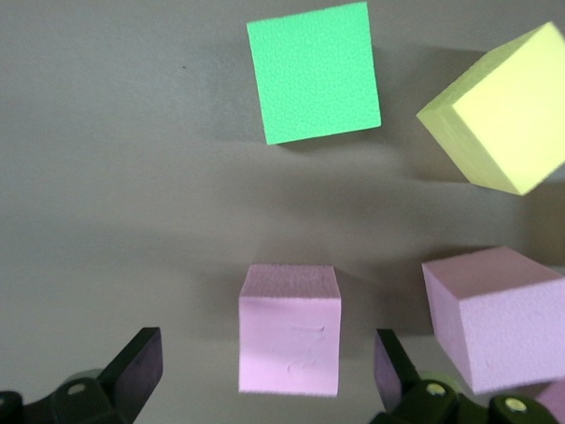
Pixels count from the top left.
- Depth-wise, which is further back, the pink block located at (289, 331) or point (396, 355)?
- The pink block located at (289, 331).
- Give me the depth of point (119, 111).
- 24.8 cm.
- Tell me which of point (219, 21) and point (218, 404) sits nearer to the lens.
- Point (219, 21).
